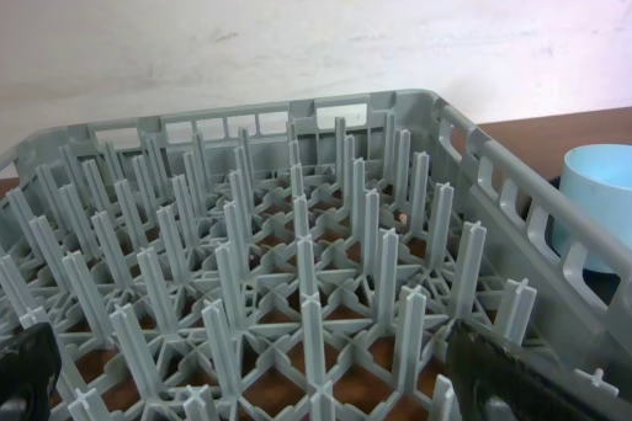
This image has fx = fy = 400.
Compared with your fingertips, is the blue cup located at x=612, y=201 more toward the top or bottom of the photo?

Top.

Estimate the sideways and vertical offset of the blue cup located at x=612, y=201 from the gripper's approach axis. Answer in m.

0.255m right, 0.052m down.

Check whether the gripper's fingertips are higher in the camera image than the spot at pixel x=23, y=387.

Yes.

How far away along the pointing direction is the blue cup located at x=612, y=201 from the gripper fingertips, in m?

About 0.184m.

